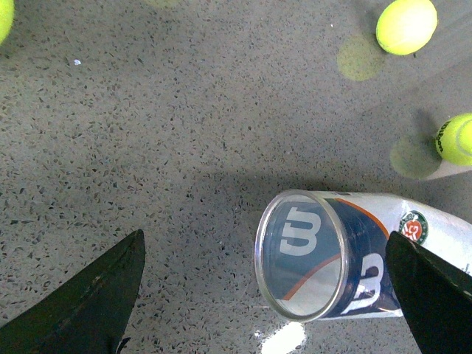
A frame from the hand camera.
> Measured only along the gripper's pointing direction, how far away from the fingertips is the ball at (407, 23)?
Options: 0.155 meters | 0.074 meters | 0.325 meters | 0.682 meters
0.325 meters
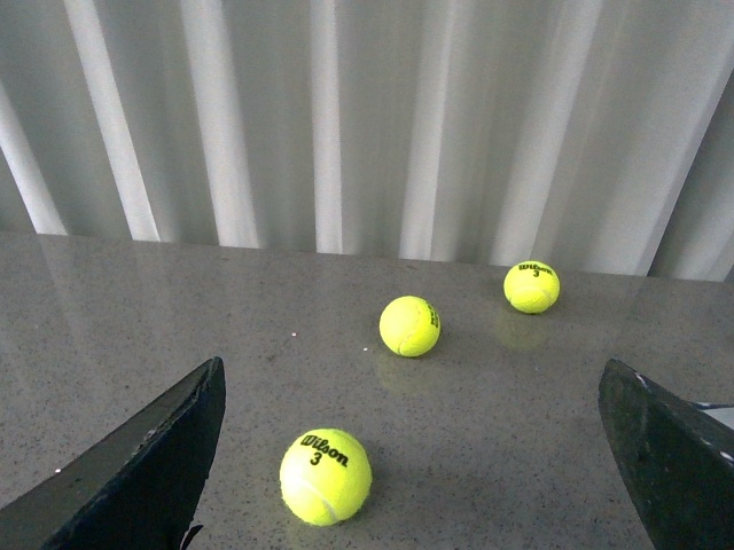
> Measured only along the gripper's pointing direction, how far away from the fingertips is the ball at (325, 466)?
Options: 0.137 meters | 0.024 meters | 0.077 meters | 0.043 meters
0.137 meters
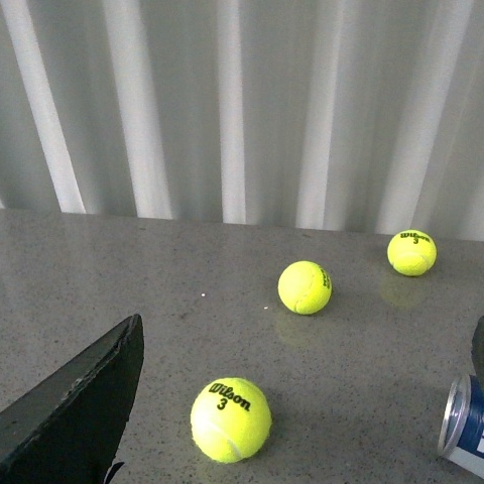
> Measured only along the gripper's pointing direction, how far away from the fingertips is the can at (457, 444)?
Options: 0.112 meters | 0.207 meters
0.112 meters
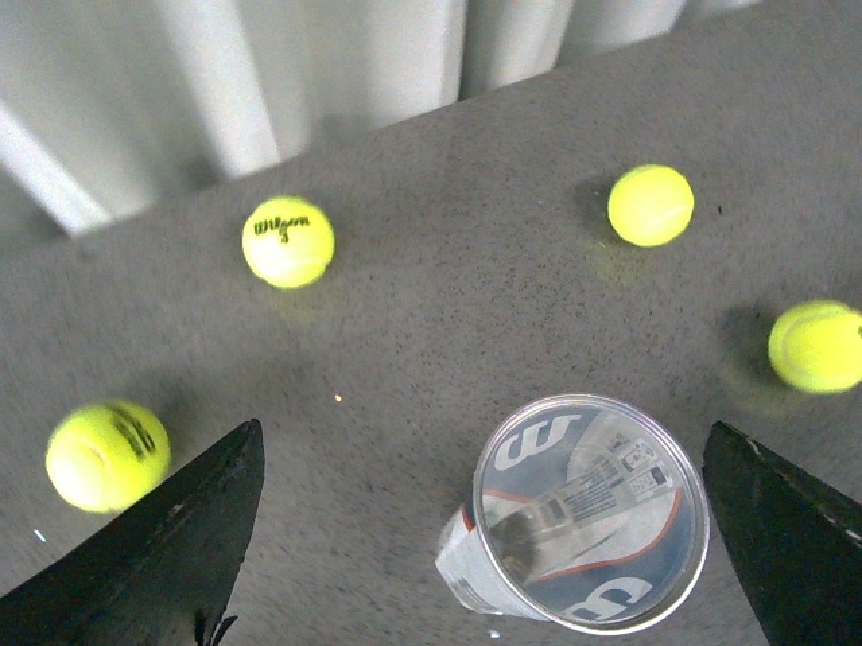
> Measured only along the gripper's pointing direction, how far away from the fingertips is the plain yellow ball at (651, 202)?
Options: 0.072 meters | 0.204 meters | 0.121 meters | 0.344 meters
0.344 meters
